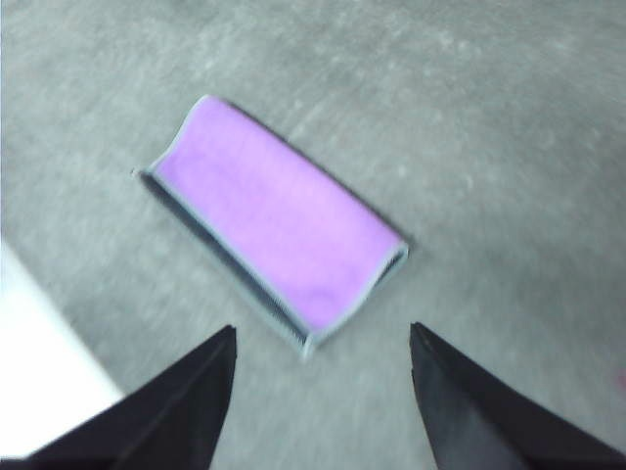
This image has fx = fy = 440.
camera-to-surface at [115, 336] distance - 0.405 m.
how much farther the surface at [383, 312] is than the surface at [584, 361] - 0.054 m.
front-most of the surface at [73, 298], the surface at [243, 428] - The surface at [243, 428].
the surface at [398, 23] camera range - 0.394 m.
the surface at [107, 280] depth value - 0.428 m.
